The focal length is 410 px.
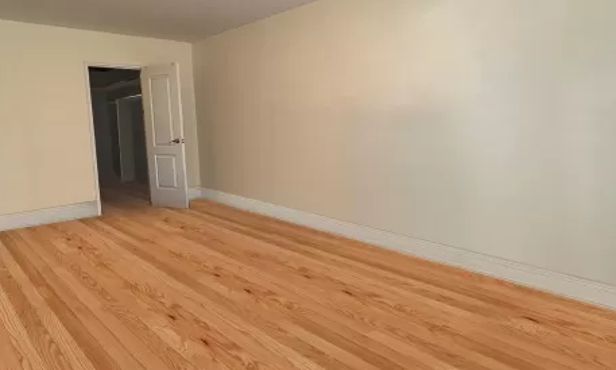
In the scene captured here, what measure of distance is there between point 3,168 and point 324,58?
153 inches

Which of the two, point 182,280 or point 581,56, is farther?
point 182,280

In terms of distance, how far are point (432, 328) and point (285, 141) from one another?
2858 mm

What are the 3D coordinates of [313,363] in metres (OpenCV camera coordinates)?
(0.02, 0.85, 2.05)

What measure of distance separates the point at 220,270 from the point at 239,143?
2.51 metres

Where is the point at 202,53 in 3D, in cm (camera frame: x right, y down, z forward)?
(-158, -197, 586)

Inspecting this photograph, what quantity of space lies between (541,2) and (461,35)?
548 mm

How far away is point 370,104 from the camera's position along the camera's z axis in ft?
12.2

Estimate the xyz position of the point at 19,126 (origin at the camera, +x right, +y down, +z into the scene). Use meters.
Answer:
(-3.42, -0.70, 4.63)

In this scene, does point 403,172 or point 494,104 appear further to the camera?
point 403,172

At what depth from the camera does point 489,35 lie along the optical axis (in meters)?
2.89

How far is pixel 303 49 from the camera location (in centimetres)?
429

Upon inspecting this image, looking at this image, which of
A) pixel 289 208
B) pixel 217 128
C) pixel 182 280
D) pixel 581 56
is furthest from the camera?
pixel 217 128

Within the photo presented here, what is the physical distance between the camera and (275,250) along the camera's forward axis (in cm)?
377

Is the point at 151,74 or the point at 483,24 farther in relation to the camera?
the point at 151,74

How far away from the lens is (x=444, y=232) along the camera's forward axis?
11.1 ft

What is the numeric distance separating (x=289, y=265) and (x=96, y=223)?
2.85 m

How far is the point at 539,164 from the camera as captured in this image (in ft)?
9.17

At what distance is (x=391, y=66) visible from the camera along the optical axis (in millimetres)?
3506

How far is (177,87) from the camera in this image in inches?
212

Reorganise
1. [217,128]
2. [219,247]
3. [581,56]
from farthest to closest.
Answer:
[217,128], [219,247], [581,56]

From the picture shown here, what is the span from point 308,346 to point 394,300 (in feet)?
2.55

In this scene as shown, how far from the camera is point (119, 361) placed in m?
2.04
